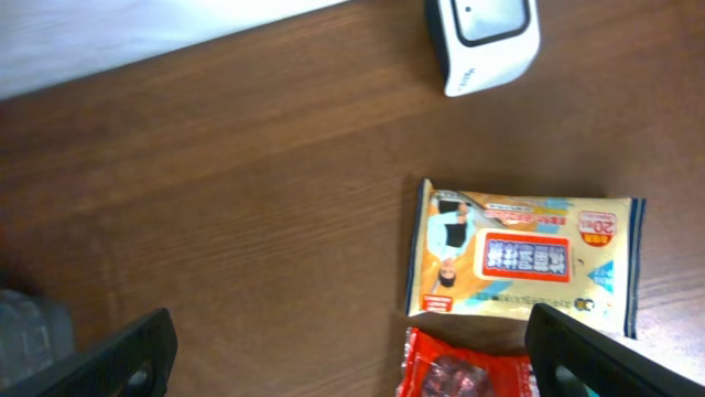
What is the direct line distance between the spot at [663, 45] and the spot at [105, 87]?
(a) 63 centimeters
(b) 116 centimeters
(c) 34 centimeters

a

What is the direct line distance between the spot at [488, 105] and the spot at [367, 268]?
(a) 40 centimeters
(b) 22 centimeters

b

What is the direct line distance between the spot at [666, 317] and the spot at [326, 57]?
(a) 22 centimeters
(b) 15 centimeters
(c) 32 centimeters
(d) 45 centimeters

d

